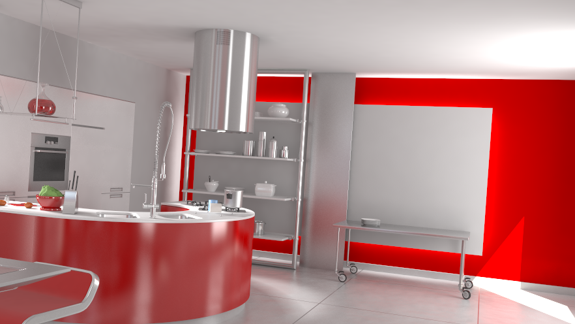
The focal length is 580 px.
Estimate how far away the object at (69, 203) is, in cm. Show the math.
Edge pixels: (70, 190), (70, 214)
Physical size ~ 18.4 cm
Size in the image = 214 - 190 = 24 px
Distance = focal length * physical size / size in the image = 580 * 18.4 / 24 = 444.7 cm
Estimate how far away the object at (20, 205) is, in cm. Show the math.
Edge pixels: (7, 204), (35, 205)
Physical size ~ 23.8 cm
Size in the image = sqrt((35 - 7)**2 + (205 - 204)**2) = 28 px
Distance = focal length * physical size / size in the image = 580 * 23.8 / 28 = 493.0 cm
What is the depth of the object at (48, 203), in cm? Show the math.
Edge pixels: (36, 199), (63, 200)
Physical size ~ 21.8 cm
Size in the image = sqrt((63 - 36)**2 + (200 - 199)**2) = 27 px
Distance = focal length * physical size / size in the image = 580 * 21.8 / 27 = 468.3 cm
